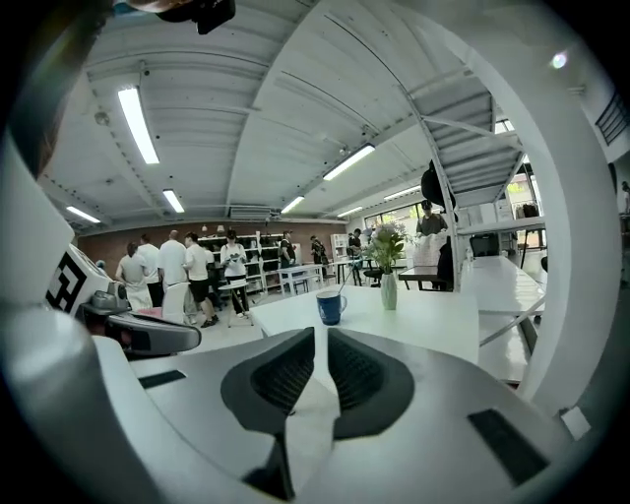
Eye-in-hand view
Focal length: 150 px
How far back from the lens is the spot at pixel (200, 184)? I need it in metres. 2.943 m
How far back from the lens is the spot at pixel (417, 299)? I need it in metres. 0.533 m
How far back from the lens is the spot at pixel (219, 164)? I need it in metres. 2.480 m
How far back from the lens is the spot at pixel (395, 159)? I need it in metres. 3.073 m
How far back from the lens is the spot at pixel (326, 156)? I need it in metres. 2.842 m
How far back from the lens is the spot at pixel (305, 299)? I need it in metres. 0.784 m
